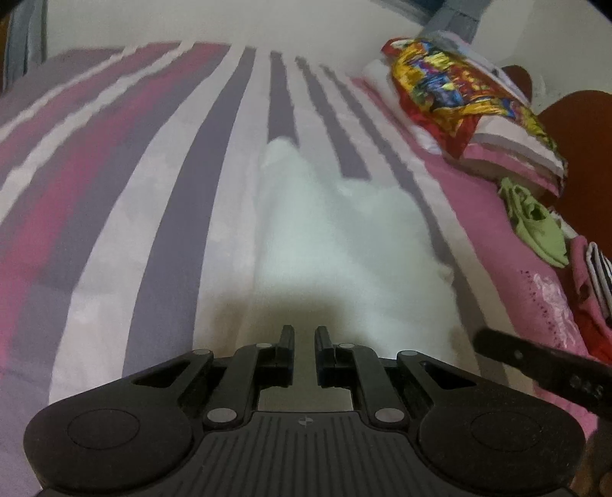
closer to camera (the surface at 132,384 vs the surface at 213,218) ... The surface at 132,384
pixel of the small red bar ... Not visible
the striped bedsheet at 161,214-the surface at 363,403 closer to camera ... The surface at 363,403
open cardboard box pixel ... Not in this picture
